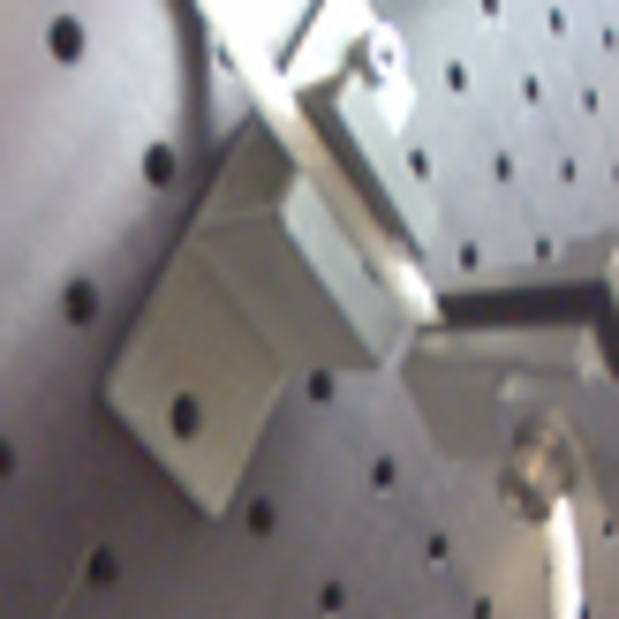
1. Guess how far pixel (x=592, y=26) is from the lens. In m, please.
About 0.247 m.
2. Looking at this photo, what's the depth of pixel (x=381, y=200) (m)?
It's roughly 0.144 m from the lens.
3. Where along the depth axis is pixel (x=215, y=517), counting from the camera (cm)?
The camera is 14.9 cm from pixel (x=215, y=517).
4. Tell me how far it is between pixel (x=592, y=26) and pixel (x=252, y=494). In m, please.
Around 0.171 m, point to point.
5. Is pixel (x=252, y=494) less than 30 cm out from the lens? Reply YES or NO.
YES
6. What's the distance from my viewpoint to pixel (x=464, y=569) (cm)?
Estimated at 19.8 cm.
